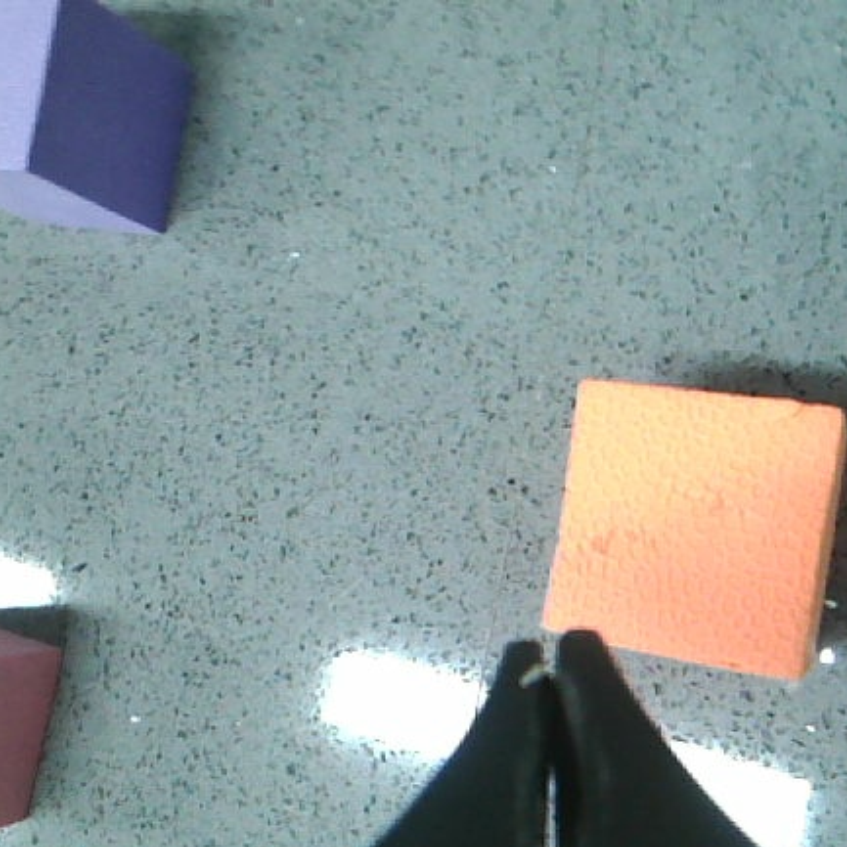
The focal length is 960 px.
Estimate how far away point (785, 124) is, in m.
0.280
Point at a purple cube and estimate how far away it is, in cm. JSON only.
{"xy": [57, 106], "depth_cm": 29.0}
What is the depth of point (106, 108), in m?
0.308
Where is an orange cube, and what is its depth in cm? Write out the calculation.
Position in the image: (701, 493)
Opposite edges: (565, 504), (829, 545)
Span in the image = sqrt((829 - 565)**2 + (545 - 504)**2) = 267 px
Physical span ~ 5.9 cm
Depth = focal length * physical span / span in the image = 960 * 5.9 / 267 = 21.2 cm
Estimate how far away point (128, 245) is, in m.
0.345
